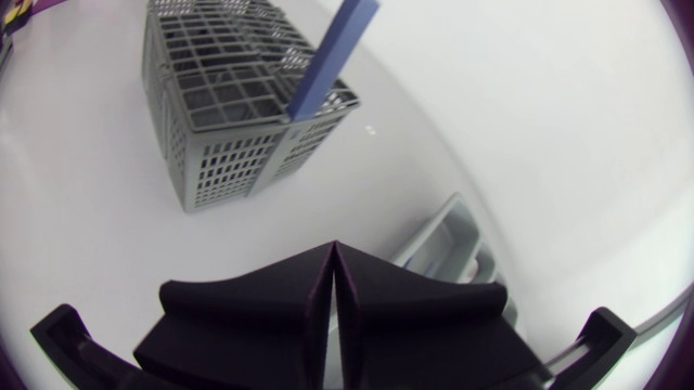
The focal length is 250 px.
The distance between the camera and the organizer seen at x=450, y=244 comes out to 14.9 in.
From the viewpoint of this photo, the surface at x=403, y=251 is 9.8 in away.
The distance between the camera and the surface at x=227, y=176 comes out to 6.9 in.
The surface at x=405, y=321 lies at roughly 1.5 in from the camera.
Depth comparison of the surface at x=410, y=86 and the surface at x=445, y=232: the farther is the surface at x=410, y=86.
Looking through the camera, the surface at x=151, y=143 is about 7.7 in away.
